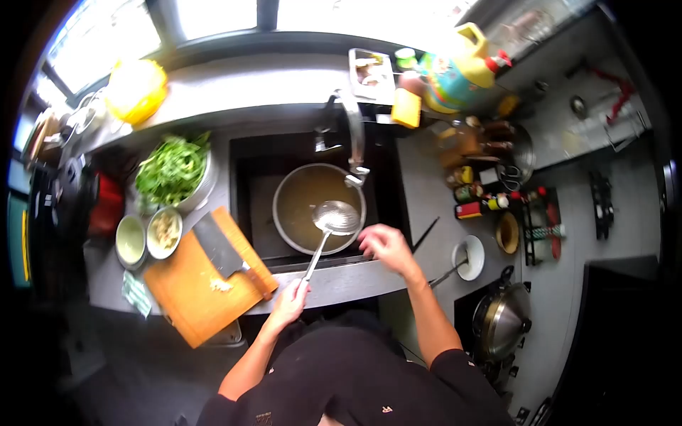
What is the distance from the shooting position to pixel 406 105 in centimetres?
53.9

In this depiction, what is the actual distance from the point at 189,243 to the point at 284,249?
357mm

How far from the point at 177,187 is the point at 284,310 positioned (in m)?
0.42

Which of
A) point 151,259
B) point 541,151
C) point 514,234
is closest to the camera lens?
point 151,259

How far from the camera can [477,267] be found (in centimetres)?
75.3

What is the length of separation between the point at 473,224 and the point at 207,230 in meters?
1.00

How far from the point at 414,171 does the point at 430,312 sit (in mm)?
540

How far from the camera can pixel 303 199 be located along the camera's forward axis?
2.462 ft

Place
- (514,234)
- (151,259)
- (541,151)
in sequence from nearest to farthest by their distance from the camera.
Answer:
1. (151,259)
2. (541,151)
3. (514,234)

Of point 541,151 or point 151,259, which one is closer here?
point 151,259

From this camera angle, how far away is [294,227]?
0.74 meters

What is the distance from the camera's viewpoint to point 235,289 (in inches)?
22.02

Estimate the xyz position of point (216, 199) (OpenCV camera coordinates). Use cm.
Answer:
(-39.1, -5.0, 59.7)

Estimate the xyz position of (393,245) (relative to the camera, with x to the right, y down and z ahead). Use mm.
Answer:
(107, 63, 453)

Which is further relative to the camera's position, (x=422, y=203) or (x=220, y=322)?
(x=422, y=203)

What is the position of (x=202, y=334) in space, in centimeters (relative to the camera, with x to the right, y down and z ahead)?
(-45.0, 38.1, 51.5)

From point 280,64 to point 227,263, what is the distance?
0.64 metres

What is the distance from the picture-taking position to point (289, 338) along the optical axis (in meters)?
0.49

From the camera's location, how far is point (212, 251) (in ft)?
1.84

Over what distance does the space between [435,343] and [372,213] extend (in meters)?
0.66

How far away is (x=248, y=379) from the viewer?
309mm

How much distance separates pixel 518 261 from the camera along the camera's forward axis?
88.8cm

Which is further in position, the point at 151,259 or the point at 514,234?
the point at 514,234
